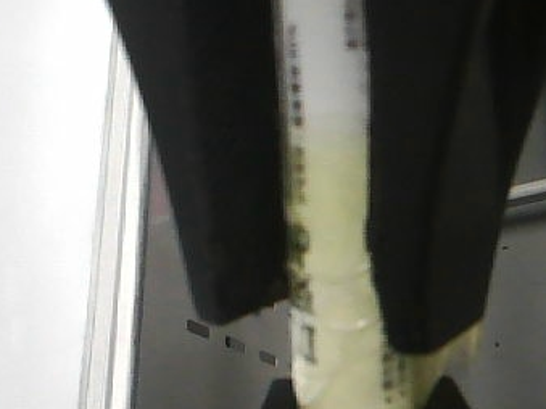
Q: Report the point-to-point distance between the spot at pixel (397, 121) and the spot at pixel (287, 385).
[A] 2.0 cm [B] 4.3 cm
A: B
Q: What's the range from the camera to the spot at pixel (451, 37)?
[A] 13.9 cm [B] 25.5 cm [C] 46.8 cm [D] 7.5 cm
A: D
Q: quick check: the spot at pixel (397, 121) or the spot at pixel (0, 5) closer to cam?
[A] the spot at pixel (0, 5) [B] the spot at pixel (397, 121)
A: B
